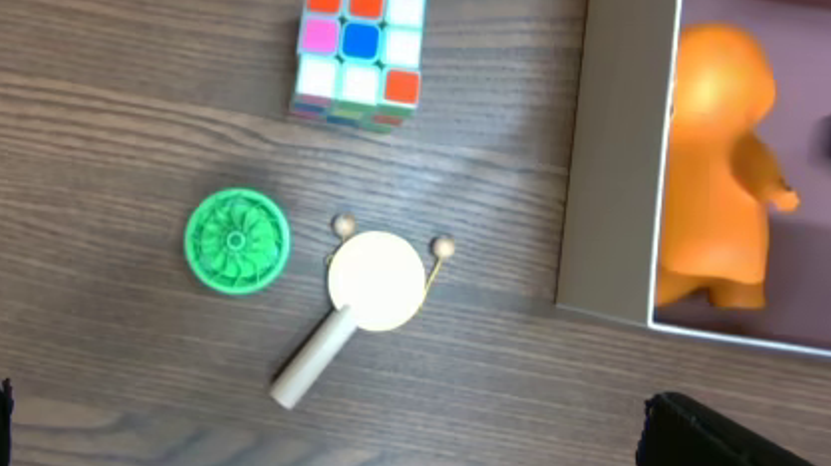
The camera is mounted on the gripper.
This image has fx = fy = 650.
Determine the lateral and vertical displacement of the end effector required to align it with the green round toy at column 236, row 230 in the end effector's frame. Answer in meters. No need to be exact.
To center the green round toy at column 236, row 230 on the tool axis, the gripper moves 0.05 m left and 0.09 m down.
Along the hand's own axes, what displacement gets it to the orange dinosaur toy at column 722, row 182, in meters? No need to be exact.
Using the gripper's own axes, the move from the fingertips to the orange dinosaur toy at column 722, row 182 is 0.18 m right, 0.05 m down and 0.19 m forward.
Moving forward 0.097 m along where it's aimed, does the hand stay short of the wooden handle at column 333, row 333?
yep
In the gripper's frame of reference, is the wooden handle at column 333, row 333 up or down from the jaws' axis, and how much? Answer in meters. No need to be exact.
The gripper's vertical error to the wooden handle at column 333, row 333, expressed in its own frame, is 0.14 m down.
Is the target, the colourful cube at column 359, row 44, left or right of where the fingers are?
The answer is right.
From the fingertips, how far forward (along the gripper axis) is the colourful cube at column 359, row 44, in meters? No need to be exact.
0.22 m ahead.
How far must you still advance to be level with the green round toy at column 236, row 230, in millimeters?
203 mm along the approach axis.
